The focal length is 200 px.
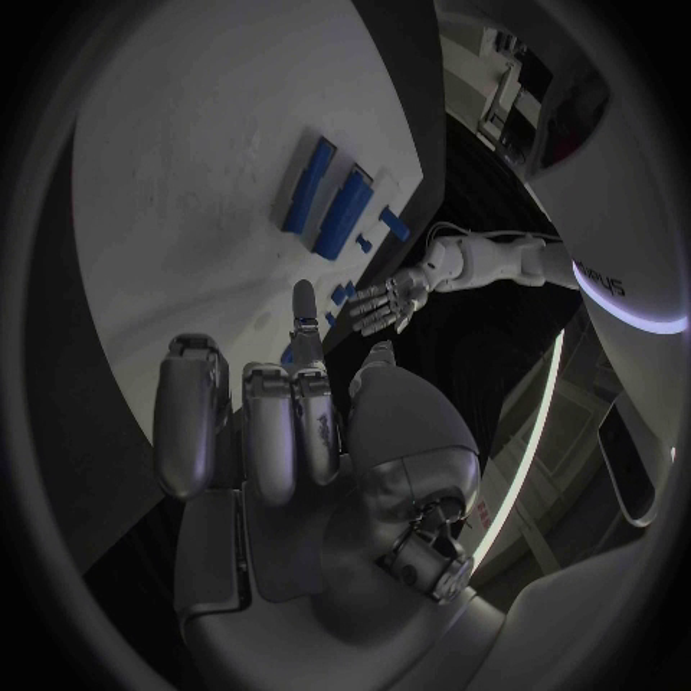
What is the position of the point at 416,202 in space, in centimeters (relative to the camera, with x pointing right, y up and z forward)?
(16.2, 24.2, 35.1)

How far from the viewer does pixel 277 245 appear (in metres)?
0.144

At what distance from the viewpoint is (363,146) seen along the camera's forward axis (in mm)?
134

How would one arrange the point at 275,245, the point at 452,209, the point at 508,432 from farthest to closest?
1. the point at 508,432
2. the point at 452,209
3. the point at 275,245

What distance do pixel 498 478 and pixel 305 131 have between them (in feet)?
12.584

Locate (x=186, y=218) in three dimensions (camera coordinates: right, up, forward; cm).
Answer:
(-7.7, 5.1, 7.1)

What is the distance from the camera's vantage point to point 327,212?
13.9 cm

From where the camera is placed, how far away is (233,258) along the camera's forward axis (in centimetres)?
11.7

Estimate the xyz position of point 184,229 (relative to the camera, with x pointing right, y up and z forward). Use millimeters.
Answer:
(-80, 48, 74)

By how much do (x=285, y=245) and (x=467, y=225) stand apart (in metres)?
1.300

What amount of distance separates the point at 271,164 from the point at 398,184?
0.202 metres

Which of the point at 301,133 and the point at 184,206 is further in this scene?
the point at 301,133

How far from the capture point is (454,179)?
3.027ft

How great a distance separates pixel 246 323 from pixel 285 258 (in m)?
0.057

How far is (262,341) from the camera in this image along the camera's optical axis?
0.206m

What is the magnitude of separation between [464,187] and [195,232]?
1.395 m

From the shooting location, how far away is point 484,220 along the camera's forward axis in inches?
36.00

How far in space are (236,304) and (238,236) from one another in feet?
0.135

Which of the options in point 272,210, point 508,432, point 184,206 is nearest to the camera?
point 184,206

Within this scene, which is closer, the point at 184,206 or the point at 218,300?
the point at 184,206

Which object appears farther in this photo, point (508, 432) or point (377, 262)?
point (508, 432)

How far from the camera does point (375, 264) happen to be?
16.42 inches

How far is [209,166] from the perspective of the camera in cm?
6.5
